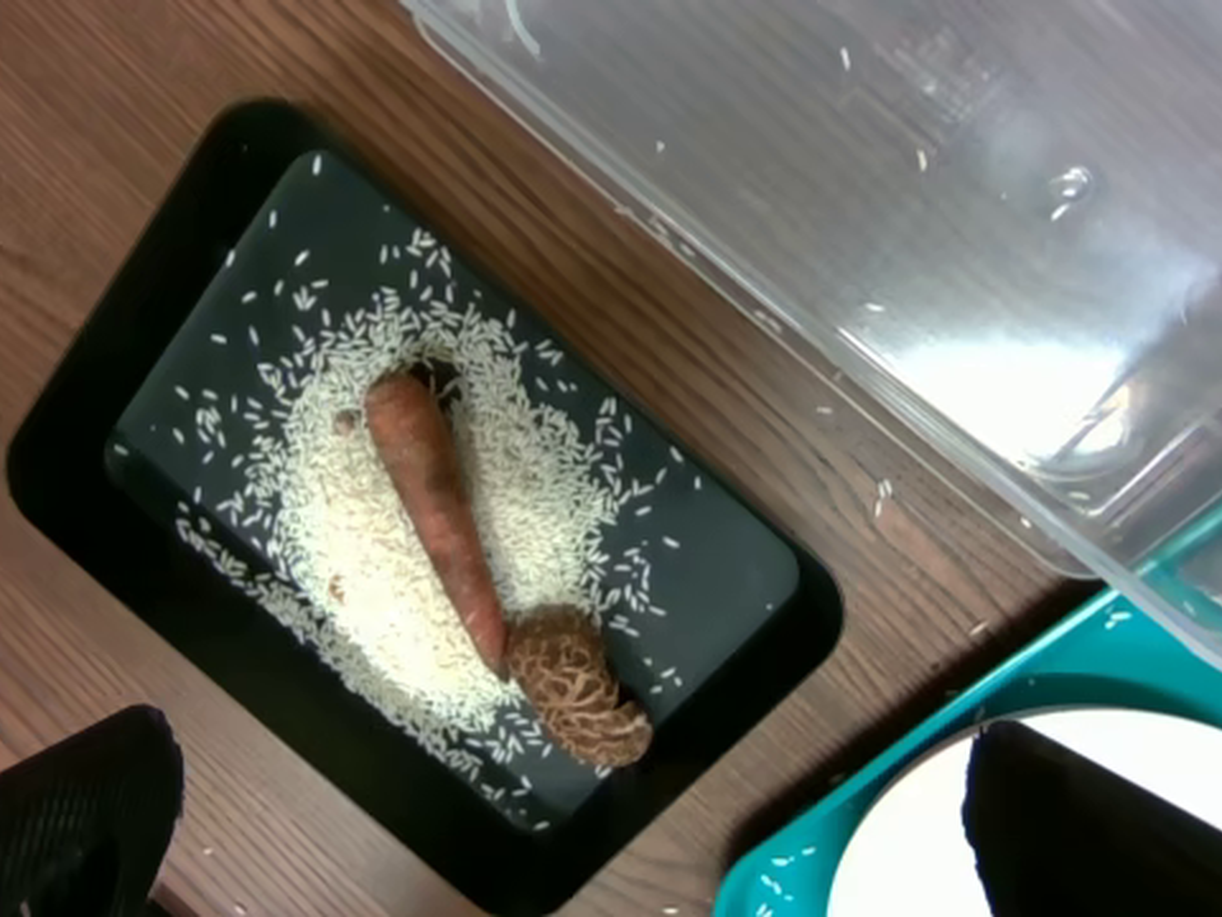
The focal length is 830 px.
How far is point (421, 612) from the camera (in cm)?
33.1
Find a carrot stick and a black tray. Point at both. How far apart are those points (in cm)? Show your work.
Carrot stick: pixel (406, 419), depth ~ 29.6 cm
Black tray: pixel (105, 480), depth ~ 34.6 cm
Gap across the image ~ 13.9 cm
Depth gap = 34.6 - 29.6 = 5.0 cm
Total distance = sqrt(gap across the image**2 + depth gap**2) = sqrt(13.9**2 + 5.0**2) = 14.8 cm
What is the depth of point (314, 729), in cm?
34.0
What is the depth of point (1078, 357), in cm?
27.9
